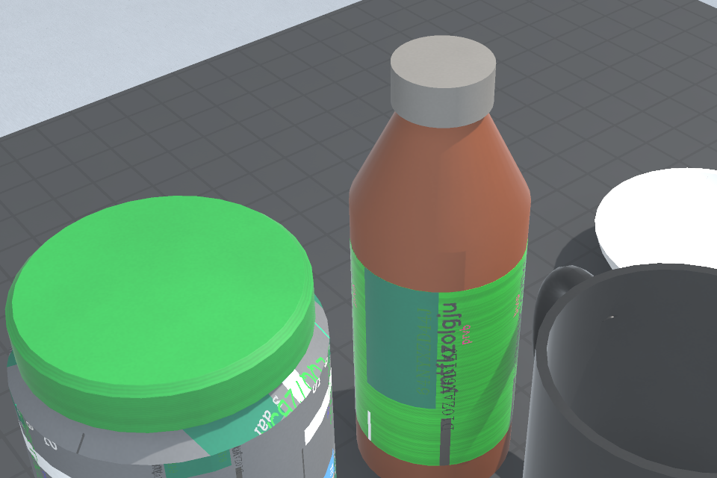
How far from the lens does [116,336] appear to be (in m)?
0.268

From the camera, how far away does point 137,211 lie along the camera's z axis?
30.4 centimetres

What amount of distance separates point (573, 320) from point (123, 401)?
5.64 inches

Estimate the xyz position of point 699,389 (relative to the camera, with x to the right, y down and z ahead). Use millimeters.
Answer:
(107, 47, 370)

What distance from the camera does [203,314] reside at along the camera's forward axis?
27.3cm

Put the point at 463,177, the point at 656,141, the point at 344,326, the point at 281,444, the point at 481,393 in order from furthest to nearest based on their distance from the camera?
1. the point at 656,141
2. the point at 344,326
3. the point at 481,393
4. the point at 463,177
5. the point at 281,444

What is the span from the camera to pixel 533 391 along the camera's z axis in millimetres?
322

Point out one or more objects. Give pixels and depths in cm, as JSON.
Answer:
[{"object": "jar", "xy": [172, 347], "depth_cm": 26.4}]

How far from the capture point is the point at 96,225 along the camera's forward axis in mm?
300

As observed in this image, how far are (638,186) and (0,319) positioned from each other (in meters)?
0.275

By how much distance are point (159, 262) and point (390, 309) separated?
0.317 ft

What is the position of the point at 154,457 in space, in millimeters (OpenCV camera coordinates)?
(-45, 49, 264)

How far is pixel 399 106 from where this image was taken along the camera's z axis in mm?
335

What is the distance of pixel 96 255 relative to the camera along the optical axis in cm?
29.1

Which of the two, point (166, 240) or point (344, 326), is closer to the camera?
point (166, 240)

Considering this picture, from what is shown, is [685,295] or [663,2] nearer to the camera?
[685,295]

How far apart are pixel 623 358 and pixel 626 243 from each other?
0.145 m

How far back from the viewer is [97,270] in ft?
0.938
